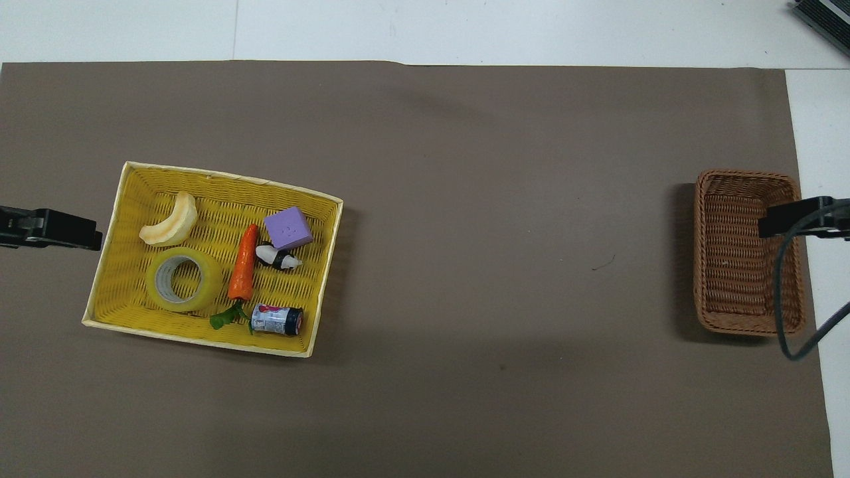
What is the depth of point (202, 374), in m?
0.83
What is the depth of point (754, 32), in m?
0.95
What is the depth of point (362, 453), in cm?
82.4
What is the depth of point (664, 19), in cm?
95.9
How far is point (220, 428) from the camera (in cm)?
81.7
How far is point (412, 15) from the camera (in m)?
0.95
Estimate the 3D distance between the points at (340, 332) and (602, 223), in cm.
54.9
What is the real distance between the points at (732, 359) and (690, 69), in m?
0.58
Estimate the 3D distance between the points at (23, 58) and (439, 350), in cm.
103.8
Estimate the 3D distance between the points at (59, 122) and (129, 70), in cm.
17.3
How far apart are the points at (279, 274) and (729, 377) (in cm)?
86.5
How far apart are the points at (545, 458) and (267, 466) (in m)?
0.50
